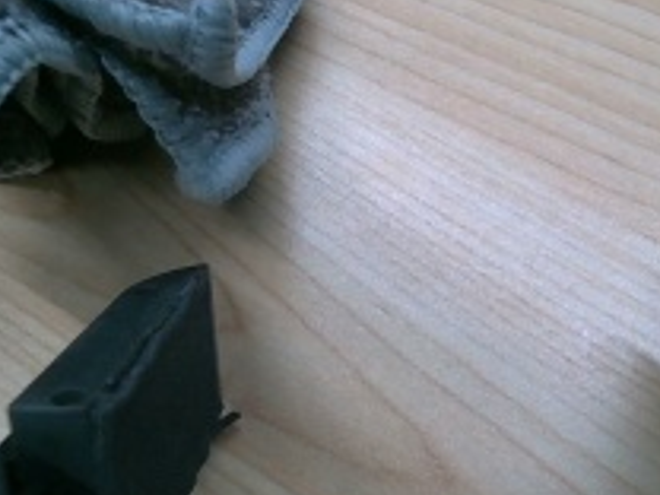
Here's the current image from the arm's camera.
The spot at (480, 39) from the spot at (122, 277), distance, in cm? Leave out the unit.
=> 8.6
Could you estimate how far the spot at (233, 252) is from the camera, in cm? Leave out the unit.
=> 12.2
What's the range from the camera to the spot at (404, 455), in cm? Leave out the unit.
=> 10.1
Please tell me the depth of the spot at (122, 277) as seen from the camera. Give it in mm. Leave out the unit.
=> 121
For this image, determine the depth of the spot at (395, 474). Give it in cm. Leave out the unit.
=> 10.0
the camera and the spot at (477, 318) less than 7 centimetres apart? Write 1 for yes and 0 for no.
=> 0
